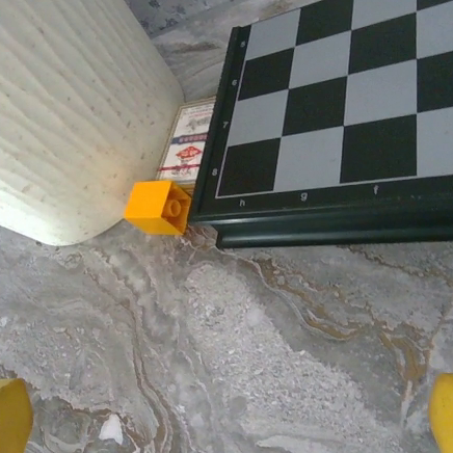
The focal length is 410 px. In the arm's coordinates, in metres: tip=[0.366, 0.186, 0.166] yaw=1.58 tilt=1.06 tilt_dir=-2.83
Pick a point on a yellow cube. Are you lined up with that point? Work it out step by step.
Yellow cube: at (157, 209)
Where the gripper would land if lowered straight down: (369, 442)
Offset right in the image ~ -0.113 m
Offset up in the image ~ 0.159 m
Image right, in the arm's axes = (cos(yaw), sin(yaw)) = (cos(1.58), sin(1.58)) = (-0.009, 1.000)
Image up, in the arm's axes = (-sin(yaw), cos(yaw)) = (-1.000, -0.009)
Move = offset right * image right + offset up * image up = -0.113 * (-0.009, 1.000) + 0.159 * (-1.000, -0.009) = (-0.158, -0.114) m
Target = tip + move = (0.366, 0.186) + (-0.158, -0.114) = (0.208, 0.072) m
Distance to move = sqrt((-0.158)**2 + (-0.114)**2) = 0.195 m
Lined up (within 0.02 m)? 0.195 >= 0.02, so no
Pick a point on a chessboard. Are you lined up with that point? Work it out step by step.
Chessboard: at (378, 117)
Where the gripper would land if lowered straight down: (369, 442)
Offset right in the image ~ 0.047 m
Offset up in the image ~ 0.161 m
Image right, in the arm's axes = (cos(yaw), sin(yaw)) = (cos(1.58), sin(1.58)) = (-0.009, 1.000)
Image up, in the arm's axes = (-sin(yaw), cos(yaw)) = (-1.000, -0.009)
Move = offset right * image right + offset up * image up = 0.047 * (-0.009, 1.000) + 0.161 * (-1.000, -0.009) = (-0.161, 0.046) m
Target = tip + move = (0.366, 0.186) + (-0.161, 0.046) = (0.205, 0.232) m
Distance to move = sqrt((-0.161)**2 + 0.046**2) = 0.167 m
Lined up (within 0.02 m)? 0.167 >= 0.02, so no
